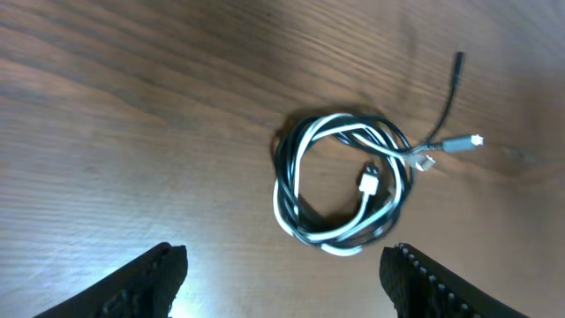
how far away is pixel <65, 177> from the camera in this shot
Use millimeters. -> Close to 169 mm.
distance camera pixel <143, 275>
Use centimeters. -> It's roughly 7.6 cm from the lens.
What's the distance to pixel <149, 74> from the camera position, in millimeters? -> The camera is 185 mm from pixel <149, 74>.
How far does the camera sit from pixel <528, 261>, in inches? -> Its depth is about 15.8 in.
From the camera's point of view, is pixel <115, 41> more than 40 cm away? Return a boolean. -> false
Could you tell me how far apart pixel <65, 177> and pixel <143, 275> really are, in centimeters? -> I'd say 13.3 cm.
